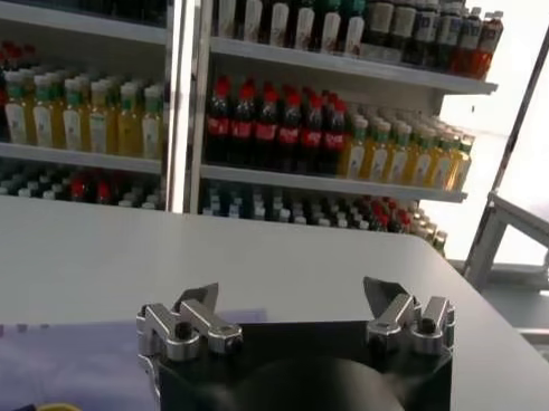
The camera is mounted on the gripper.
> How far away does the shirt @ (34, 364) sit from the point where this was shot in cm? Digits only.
30
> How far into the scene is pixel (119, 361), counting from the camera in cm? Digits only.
31
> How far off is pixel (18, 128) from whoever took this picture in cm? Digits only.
105
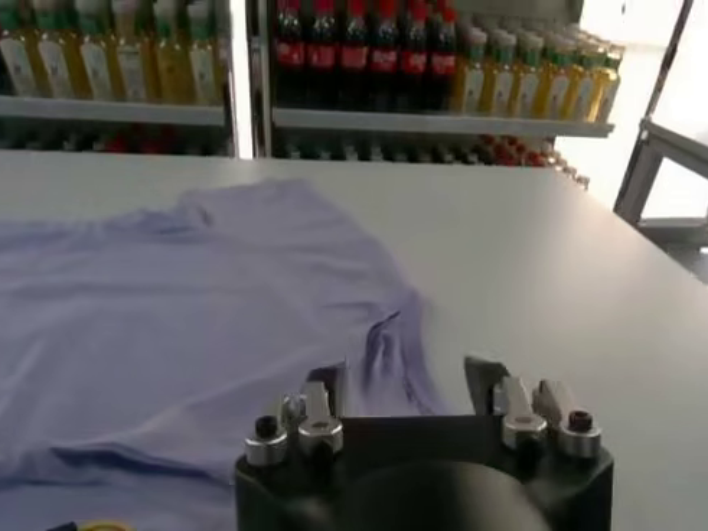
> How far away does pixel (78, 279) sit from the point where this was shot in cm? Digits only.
40
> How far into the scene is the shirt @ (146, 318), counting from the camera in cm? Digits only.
36
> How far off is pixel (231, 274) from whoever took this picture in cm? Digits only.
41
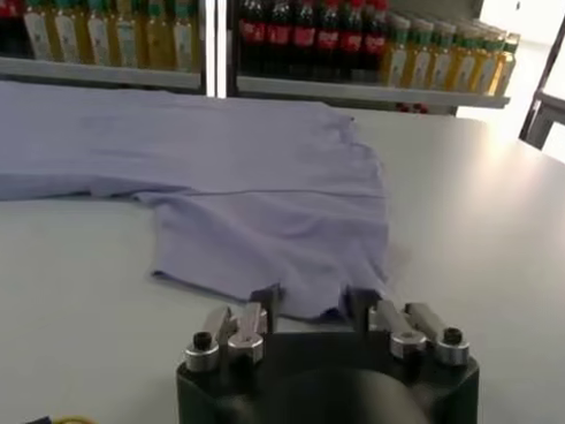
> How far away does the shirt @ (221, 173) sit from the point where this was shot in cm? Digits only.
37
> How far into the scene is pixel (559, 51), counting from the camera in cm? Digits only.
104
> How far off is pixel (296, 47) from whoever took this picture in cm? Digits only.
110
